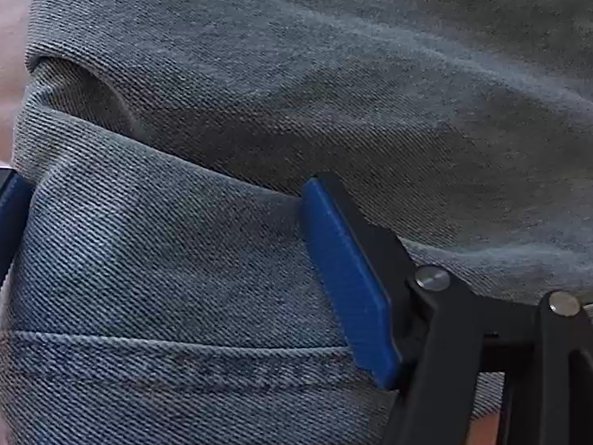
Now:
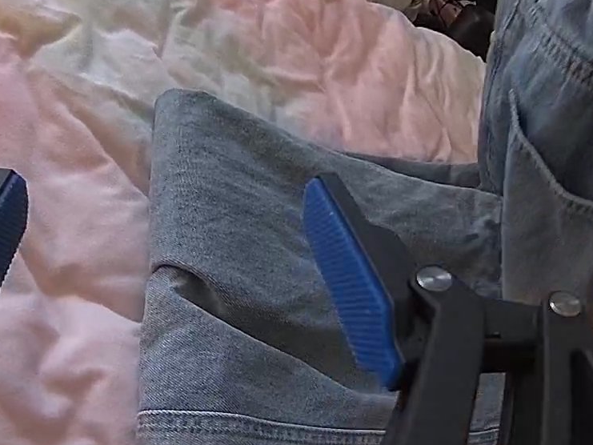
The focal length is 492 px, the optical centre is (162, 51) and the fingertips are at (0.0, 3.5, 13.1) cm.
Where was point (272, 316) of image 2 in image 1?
[244, 121]
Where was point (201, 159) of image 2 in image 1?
out of view
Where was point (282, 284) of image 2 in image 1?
[265, 58]
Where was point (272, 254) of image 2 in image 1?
[243, 8]
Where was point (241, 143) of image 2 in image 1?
out of view
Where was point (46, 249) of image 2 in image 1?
out of view
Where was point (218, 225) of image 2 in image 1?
out of view
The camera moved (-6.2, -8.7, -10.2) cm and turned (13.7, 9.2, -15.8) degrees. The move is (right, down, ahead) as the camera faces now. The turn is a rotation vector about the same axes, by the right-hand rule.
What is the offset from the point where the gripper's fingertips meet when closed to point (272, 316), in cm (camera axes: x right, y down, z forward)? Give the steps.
Same point in image 1: (244, 121)
Lens distortion: too large to triangulate
Depth ~ 21.6 cm
Right of the camera ~ 5.5 cm
Down from the camera ~ 13.3 cm
Offset = (right, down, depth) - fingertips = (5.5, 13.3, 21.6) - (0.0, 3.5, 13.1) = (5.5, 9.8, 8.5) cm
Would closing now pinch that exact spot? no
